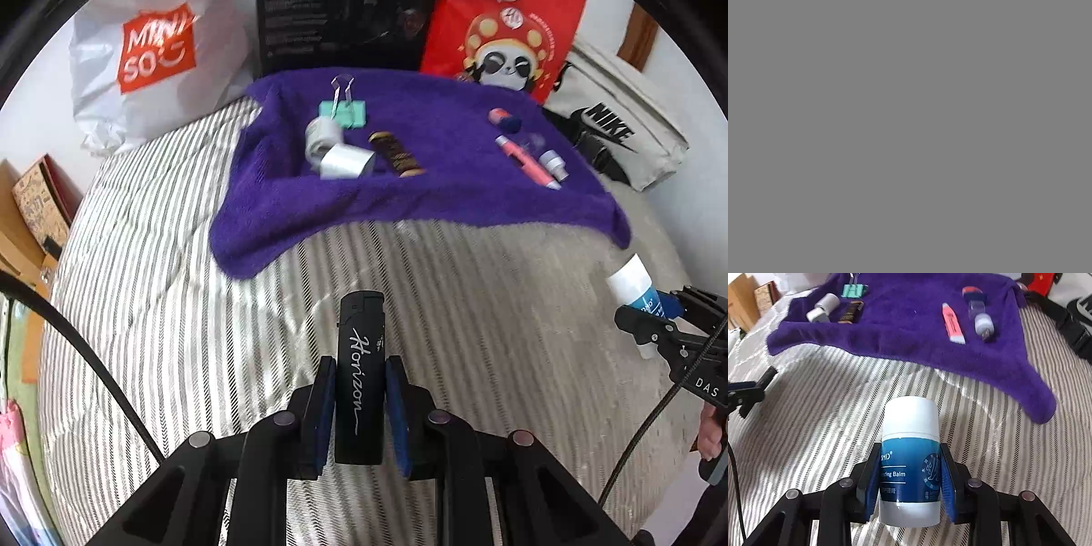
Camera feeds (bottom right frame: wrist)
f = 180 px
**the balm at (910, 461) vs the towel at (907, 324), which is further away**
the towel

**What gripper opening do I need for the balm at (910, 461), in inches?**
1.3 in

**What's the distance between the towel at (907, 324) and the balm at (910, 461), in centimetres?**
18.3 cm

